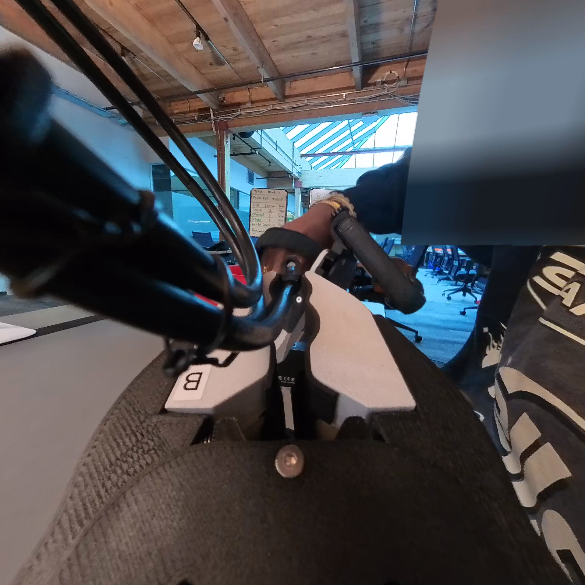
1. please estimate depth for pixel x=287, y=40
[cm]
approx. 320.1 centimetres
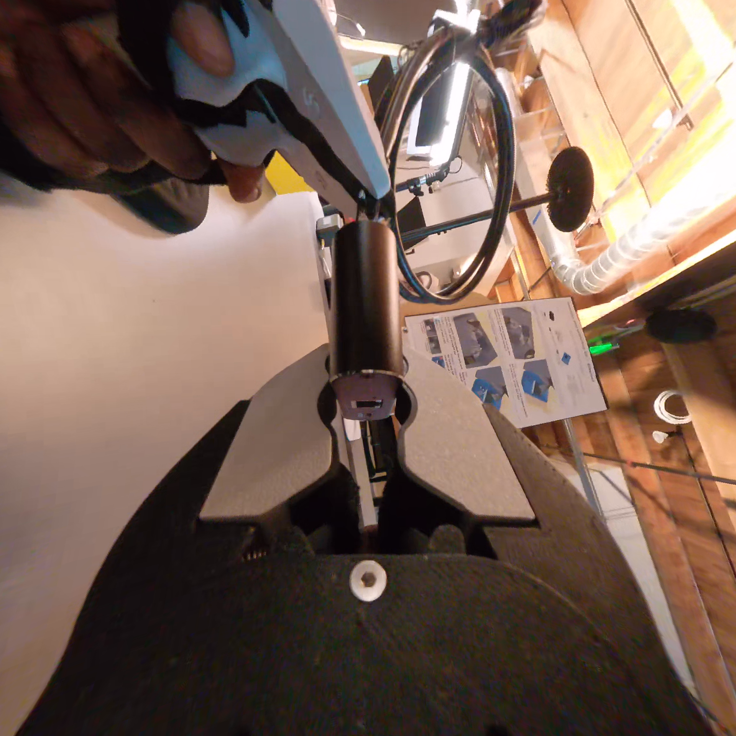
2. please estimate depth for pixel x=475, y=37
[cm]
approx. 11.4 centimetres
